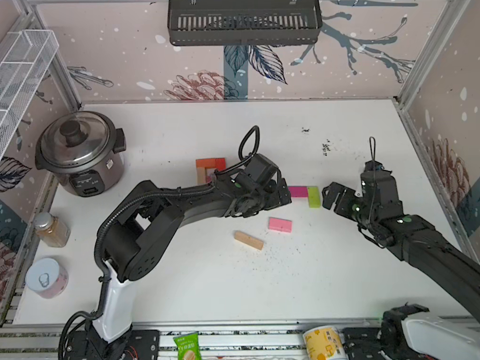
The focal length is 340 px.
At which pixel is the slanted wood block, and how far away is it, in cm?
(242, 237), 90.6 cm
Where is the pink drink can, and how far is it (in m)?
(45, 276), 0.801 m
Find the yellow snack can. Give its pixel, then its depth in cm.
(326, 350), 68.6 cm
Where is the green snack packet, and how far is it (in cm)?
(189, 345), 74.2 cm
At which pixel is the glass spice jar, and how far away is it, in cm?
(50, 228), 84.3 cm
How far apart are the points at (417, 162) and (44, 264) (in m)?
1.086
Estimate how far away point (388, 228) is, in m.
0.633
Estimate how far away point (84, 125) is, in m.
0.915
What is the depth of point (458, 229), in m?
0.981
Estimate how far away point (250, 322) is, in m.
0.803
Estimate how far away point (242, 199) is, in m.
0.690
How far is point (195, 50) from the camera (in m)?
1.127
